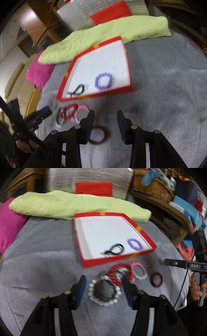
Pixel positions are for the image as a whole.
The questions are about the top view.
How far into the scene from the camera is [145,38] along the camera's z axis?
0.26 metres

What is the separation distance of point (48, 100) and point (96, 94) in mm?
317

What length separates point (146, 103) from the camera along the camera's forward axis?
14.5 cm

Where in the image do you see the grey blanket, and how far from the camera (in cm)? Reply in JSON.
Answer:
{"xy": [161, 90], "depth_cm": 14.2}

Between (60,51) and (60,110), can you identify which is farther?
(60,51)

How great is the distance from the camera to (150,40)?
24.7cm

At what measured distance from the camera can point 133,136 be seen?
0.07m

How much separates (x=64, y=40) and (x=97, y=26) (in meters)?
0.32

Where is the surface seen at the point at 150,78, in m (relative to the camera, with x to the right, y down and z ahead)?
(0.112, -0.031, 0.169)

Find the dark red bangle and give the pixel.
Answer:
(99,134)

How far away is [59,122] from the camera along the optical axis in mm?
224

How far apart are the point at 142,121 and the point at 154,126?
0.091 ft

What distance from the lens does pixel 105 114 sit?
17.3 centimetres

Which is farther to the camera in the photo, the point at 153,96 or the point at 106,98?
the point at 106,98

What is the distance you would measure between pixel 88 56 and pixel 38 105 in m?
0.47

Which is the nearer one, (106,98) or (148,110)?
(148,110)

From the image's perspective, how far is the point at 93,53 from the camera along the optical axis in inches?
13.62

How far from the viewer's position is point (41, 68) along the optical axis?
1.593ft

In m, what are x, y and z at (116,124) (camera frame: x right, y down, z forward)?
(0.023, 0.067, 0.150)
